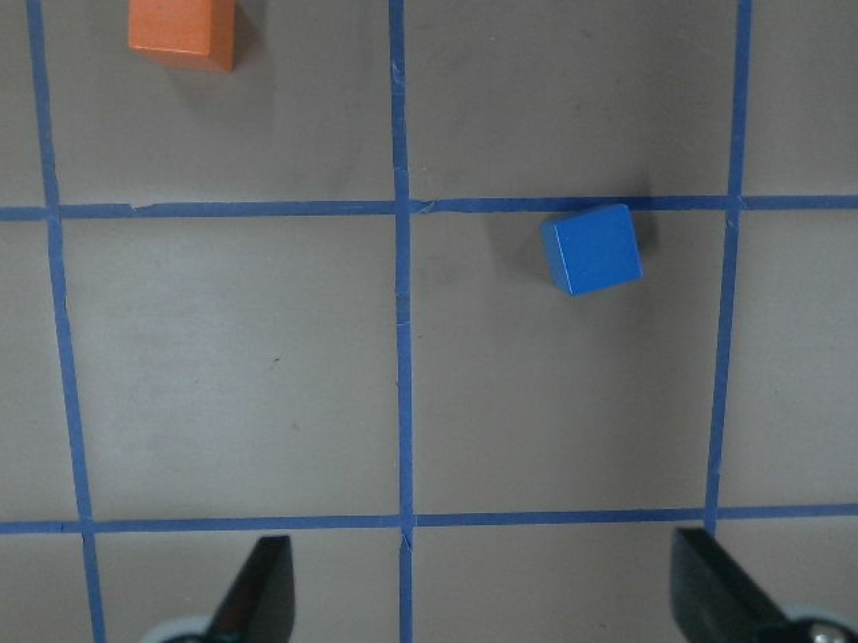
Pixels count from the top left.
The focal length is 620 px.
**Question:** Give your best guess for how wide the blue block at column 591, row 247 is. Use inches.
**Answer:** About 2.3in across.

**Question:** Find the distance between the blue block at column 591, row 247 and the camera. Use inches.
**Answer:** Roughly 15.8in.

